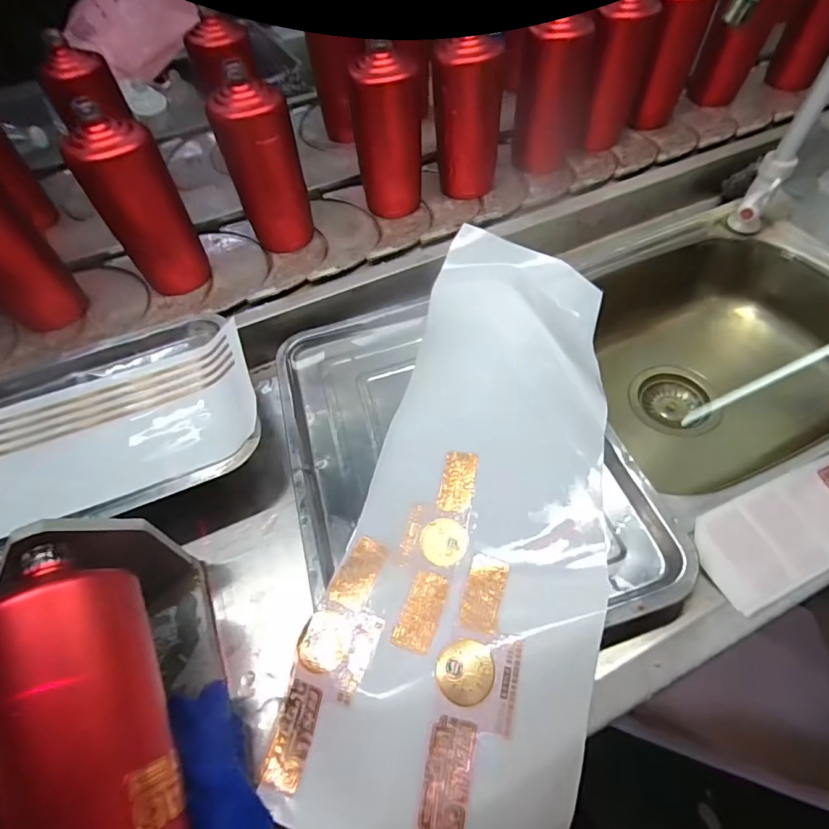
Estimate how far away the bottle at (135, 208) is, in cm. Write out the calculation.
Edge pixels: (77, 98), (196, 290)
Actual span ≈ 25.5 cm
Span in the image = sqrt((196 - 77)^2 + (290 - 98)^2) = 226 px
Focal length ≈ 470 px
Distance from the camera = focal length * actual span / span in the image = 470 * 25.5 / 226 = 53.0 cm
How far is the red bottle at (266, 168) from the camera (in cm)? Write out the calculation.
Edge pixels: (228, 59), (298, 250)
Actual span ≈ 24.2 cm
Span in the image = sqrt((298 - 228)^2 + (250 - 59)^2) = 203 px
Distance from the camera = focal length * actual span / span in the image = 470 * 24.2 / 203 = 56.0 cm
